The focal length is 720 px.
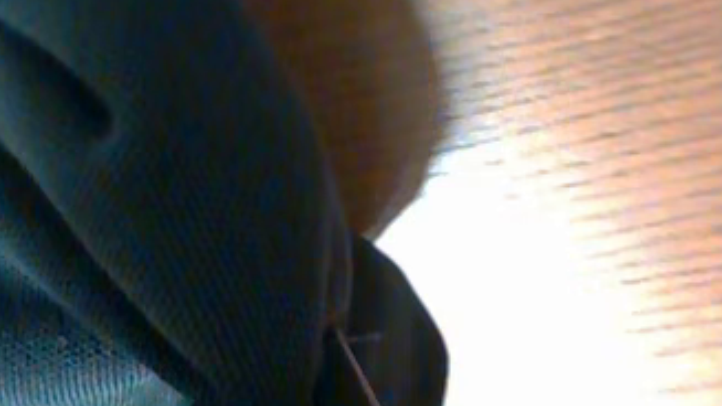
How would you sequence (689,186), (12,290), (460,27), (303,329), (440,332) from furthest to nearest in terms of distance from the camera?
(440,332)
(689,186)
(460,27)
(12,290)
(303,329)

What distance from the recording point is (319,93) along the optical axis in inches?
6.26

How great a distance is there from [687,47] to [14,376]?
14.1cm

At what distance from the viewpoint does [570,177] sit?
171 millimetres

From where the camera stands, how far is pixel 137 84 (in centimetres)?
9.6

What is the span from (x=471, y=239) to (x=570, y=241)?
0.024 m

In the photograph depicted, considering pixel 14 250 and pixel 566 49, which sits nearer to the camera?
pixel 14 250

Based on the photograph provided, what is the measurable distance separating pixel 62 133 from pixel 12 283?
27 millimetres

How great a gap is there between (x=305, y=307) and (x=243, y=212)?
1.4cm

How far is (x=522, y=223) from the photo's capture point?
179 millimetres

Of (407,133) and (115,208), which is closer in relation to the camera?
(115,208)

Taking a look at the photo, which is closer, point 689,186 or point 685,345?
point 689,186

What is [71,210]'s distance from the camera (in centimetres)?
9.1

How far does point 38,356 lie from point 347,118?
85 mm

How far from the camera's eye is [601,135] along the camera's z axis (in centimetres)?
16.5

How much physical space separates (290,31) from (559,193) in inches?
2.89

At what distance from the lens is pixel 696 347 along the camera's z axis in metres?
0.200

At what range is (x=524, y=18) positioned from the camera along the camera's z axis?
14.9 cm

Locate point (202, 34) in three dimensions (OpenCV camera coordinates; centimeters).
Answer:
(-2.4, -2.5, 10.3)

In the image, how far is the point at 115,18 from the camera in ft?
0.327

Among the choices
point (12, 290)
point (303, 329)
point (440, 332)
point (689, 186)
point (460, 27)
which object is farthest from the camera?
point (440, 332)

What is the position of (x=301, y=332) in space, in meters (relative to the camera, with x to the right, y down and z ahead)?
(-0.007, 0.015, 0.085)

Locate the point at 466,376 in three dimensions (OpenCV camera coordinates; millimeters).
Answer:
(28, 47, 208)
